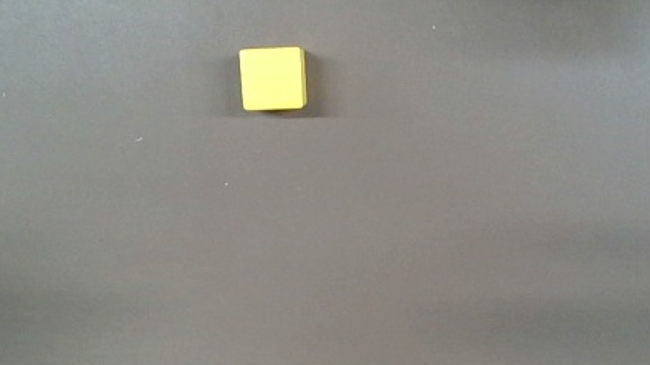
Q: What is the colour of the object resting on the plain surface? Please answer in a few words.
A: Bright yellow
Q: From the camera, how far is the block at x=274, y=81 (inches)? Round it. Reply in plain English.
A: That's 19 inches.
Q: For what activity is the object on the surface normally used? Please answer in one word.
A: Stacking
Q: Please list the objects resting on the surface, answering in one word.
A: Block
